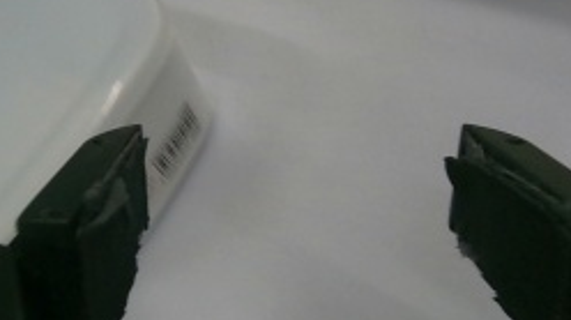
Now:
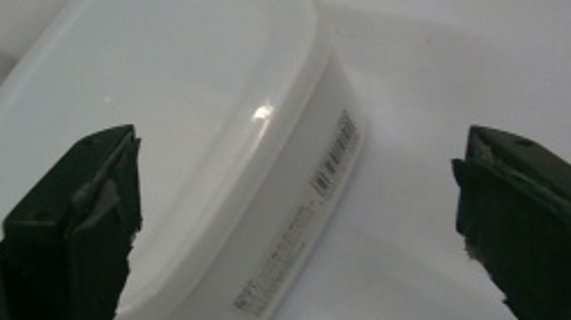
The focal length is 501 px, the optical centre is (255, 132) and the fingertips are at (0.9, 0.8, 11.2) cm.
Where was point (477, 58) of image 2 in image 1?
[313, 71]
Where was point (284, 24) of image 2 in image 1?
[133, 23]
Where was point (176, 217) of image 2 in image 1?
[20, 183]
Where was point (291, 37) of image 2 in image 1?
[137, 35]
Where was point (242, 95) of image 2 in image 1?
[92, 81]
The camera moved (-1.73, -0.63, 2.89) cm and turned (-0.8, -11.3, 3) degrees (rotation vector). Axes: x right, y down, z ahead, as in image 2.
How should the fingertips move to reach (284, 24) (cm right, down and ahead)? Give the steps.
Match in image 1: (133, 23)
Lens distortion: small
Corrected for the turn = (133, 23) rotated by (0.8, 11.3, -3) degrees = (228, 23)
Parallax in x = 228 - 284 = -56 px
Pixels from centre = 228 - 255 = -27 px
Depth = (focal length · move right - pixels from centre · move ahead) / parallax = (501 · (-1.73) - (-27) · 2.89) / (-56) = (-866.73 - (-78.03)) / (-56) = -788.7 / (-56) = 14.1 cm
Right of the camera = (x - centre x) · depth / focal length = (284 - 255) · 14.1 / 501 = 0.8 cm
Down from the camera = (y - centre y) · depth / focal length = (24 - 132) · 14.1 / 501 = -3.0 cm
Offset = (right, down, depth) - fingertips = (0.8, -3.0, 14.1) - (0.9, 0.8, 11.2) = (-0.1, -3.8, 2.9) cm
If I closed now, would that point be between the fingertips? no
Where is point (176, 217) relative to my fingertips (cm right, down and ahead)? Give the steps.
Match in image 1: (20, 183)
Lens distortion: small
Corrected for the turn = (20, 183) rotated by (0.8, 11.3, -3) degrees = (134, 182)
Parallax in x = 134 - 176 = -42 px
Pixels from centre = 134 - 255 = -121 px
Depth = (focal length · move right - pixels from centre · move ahead) / parallax = (501 · (-1.73) - (-121) · 2.89) / (-42) = (-866.73 - (-349.69)) / (-42) = -517.04 / (-42) = 12.3 cm
Right of the camera = (x - centre x) · depth / focal length = (176 - 255) · 12.3 / 501 = -1.9 cm
Down from the camera = (y - centre y) · depth / focal length = (217 - 132) · 12.3 / 501 = 2.1 cm
Offset = (right, down, depth) - fingertips = (-1.9, 2.1, 12.3) - (0.9, 0.8, 11.2) = (-2.8, 1.3, 1.1) cm
If I closed now, would that point be between the fingertips? maybe
